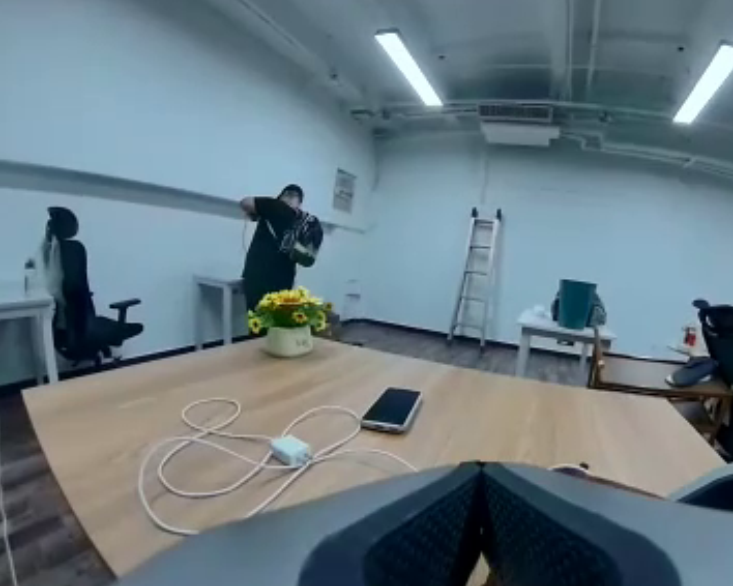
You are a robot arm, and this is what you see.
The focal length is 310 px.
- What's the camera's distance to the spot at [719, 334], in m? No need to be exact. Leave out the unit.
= 0.81
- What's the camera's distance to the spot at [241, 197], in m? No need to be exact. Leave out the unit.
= 3.17
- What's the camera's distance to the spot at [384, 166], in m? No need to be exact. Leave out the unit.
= 4.87
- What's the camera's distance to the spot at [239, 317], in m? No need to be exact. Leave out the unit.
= 3.18
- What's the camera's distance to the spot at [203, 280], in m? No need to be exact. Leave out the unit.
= 2.91
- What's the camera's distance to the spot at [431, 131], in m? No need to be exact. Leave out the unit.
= 4.48
